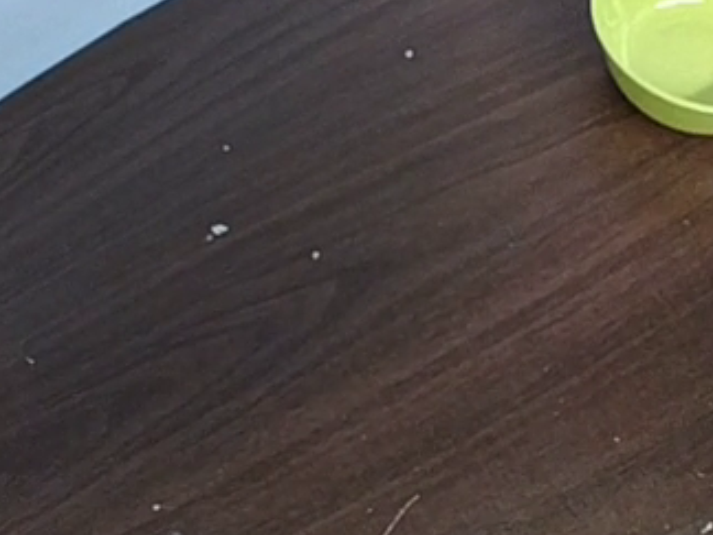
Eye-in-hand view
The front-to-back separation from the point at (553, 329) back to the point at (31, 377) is 5.0 cm.
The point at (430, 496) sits 30.9 cm from the camera.
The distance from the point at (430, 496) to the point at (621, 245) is 14.3 cm.
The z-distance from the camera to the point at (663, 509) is 28.3 cm.
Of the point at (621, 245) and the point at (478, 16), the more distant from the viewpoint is the point at (478, 16).
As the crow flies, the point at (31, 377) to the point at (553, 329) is 26.9 cm.
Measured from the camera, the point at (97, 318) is 37.5 cm away.
